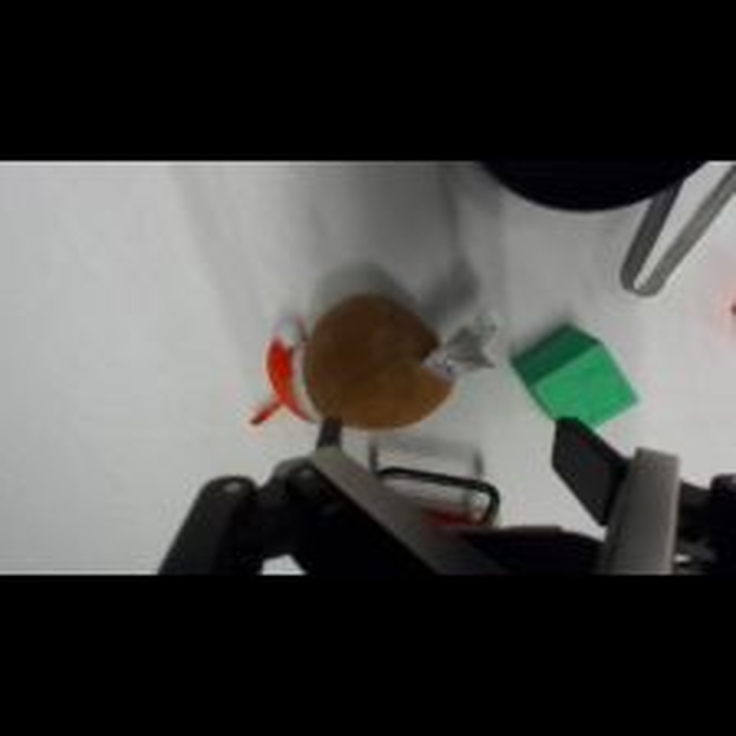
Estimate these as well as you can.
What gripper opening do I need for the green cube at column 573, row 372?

0.055 meters

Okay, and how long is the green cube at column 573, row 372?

0.078 meters

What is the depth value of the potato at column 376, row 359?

0.255 meters

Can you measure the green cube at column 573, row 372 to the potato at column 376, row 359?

0.142 meters

